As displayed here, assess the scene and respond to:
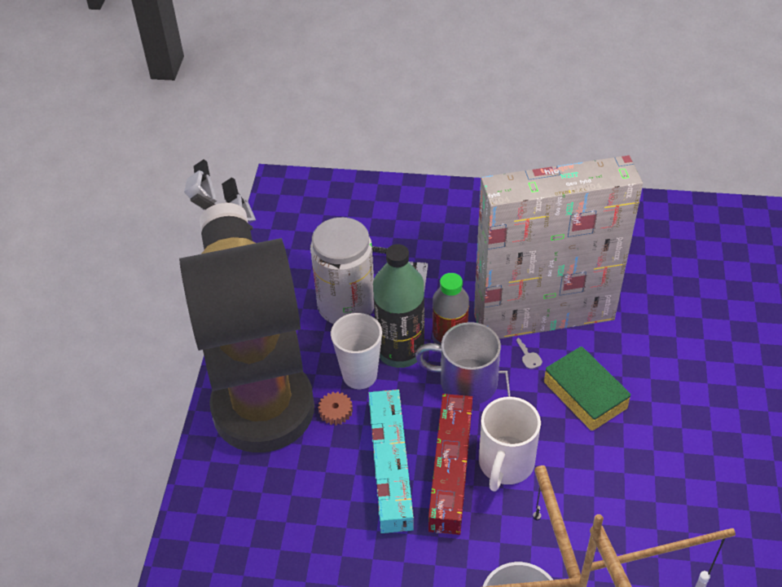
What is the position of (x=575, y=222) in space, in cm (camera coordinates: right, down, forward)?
(24.1, -9.3, 142.4)

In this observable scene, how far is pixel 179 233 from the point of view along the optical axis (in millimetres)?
2826

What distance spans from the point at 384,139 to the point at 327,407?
5.402ft

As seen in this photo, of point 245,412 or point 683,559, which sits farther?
point 245,412

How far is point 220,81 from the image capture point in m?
3.223

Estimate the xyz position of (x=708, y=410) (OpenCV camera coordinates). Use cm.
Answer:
(43.7, 16.1, 149.8)

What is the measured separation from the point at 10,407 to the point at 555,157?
154.2 centimetres

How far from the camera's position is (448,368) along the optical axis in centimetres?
147.3

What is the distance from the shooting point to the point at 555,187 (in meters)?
1.389

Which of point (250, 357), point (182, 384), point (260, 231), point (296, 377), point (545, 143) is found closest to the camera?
point (250, 357)

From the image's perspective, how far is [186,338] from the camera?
2.601 m

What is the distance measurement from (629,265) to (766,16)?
203.1 centimetres

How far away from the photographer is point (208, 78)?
10.610 ft

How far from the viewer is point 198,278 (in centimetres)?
118.3

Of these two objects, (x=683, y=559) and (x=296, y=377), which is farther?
(x=296, y=377)

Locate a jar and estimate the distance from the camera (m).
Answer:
(342,268), 1.508 m

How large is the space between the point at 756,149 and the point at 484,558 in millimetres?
1972

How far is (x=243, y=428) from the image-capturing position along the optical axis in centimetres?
145.7
